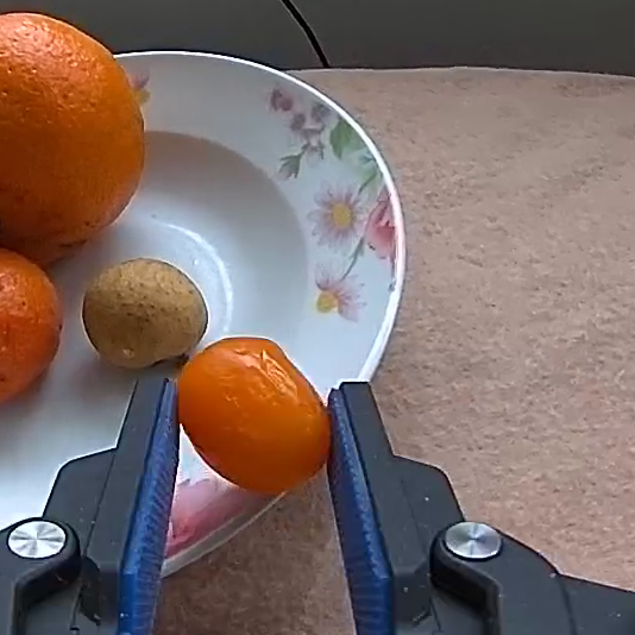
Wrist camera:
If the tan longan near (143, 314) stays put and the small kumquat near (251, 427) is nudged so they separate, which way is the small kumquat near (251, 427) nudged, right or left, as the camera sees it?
right

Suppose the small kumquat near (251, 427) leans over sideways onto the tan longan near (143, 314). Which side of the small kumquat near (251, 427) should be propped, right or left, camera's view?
left

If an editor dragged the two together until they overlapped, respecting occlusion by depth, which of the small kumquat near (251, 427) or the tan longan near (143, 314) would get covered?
the tan longan

